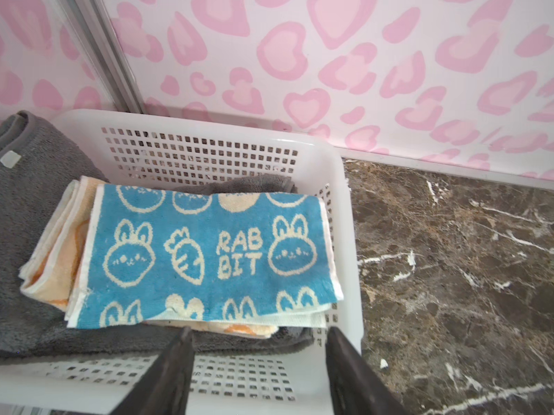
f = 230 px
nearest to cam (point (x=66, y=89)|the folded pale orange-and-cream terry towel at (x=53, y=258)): the folded pale orange-and-cream terry towel at (x=53, y=258)
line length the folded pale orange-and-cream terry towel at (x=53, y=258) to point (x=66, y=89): 20.9 cm
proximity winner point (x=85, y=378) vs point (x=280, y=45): point (x=85, y=378)
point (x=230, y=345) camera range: 25.1 cm
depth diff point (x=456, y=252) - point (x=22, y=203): 19.1 cm
